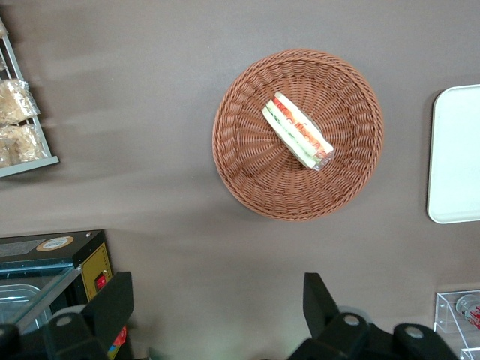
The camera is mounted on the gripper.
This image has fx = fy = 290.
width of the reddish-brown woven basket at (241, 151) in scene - 291 mm
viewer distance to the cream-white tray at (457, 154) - 559 mm
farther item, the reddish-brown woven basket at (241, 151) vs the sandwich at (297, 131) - the reddish-brown woven basket
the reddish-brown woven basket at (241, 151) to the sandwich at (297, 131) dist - 129 mm
